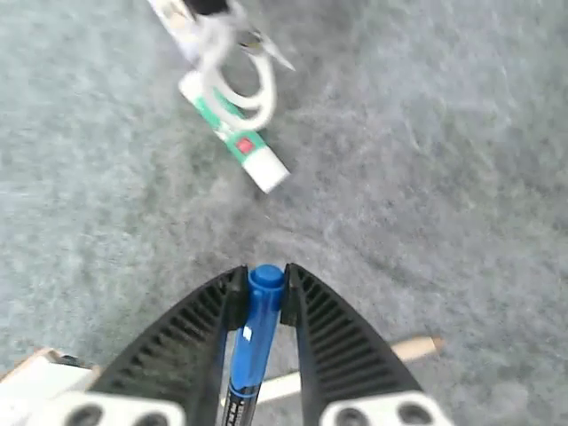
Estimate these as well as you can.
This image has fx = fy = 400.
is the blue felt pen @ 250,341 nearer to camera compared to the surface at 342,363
nope
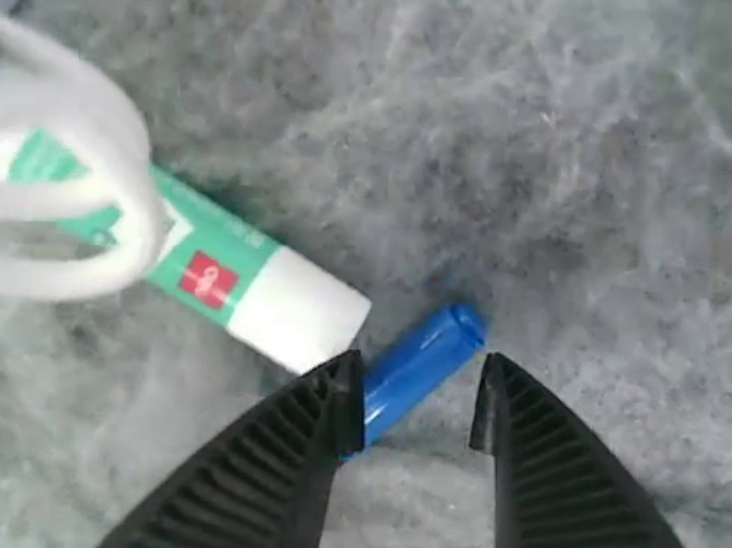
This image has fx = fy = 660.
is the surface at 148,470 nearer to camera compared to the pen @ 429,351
nope
